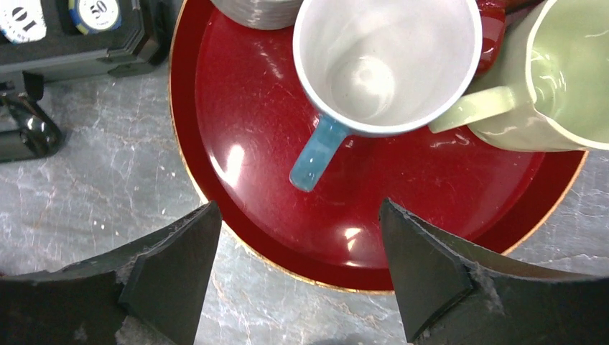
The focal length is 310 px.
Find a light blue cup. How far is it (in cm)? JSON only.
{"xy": [388, 52], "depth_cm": 20.8}
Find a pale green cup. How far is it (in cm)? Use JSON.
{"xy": [533, 108], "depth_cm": 15.1}
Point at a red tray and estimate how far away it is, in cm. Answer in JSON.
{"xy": [485, 190], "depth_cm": 23.8}
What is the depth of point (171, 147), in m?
0.255
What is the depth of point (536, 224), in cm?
21.4
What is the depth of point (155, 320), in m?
0.082
